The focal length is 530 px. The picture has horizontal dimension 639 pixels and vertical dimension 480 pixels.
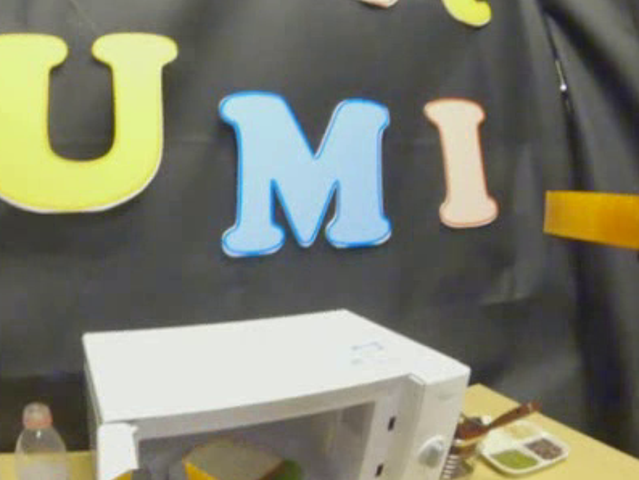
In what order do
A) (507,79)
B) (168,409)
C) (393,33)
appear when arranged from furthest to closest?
(507,79) > (393,33) > (168,409)

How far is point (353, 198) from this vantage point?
1.009 metres

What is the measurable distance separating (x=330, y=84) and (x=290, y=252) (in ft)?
1.254

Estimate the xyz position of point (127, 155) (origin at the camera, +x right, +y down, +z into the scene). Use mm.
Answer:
(-298, -155, 764)

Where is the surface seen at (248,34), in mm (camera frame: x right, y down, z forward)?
(-112, -438, 898)

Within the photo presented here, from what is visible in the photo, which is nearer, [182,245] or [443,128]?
[182,245]

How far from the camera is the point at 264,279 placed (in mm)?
918

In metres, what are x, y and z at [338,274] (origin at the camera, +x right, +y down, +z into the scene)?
(0.039, 0.075, 1.003)

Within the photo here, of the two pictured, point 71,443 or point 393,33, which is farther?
point 393,33

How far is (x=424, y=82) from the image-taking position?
43.95 inches

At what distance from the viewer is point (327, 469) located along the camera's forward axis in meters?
0.682

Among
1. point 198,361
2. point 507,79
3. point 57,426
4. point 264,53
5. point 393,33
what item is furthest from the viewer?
point 507,79

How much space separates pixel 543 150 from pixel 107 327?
1160 mm

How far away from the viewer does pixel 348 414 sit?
0.656m

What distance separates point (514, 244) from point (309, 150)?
2.010 ft

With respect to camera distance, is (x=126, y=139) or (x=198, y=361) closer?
(x=198, y=361)

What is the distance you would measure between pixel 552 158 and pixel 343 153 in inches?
26.14

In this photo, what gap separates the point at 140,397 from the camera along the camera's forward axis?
0.460 m

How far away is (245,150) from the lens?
88.6cm

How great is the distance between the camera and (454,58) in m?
1.169

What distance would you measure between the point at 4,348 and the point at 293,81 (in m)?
0.745

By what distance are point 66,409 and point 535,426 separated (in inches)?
33.69

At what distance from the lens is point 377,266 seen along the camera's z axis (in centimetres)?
105.1
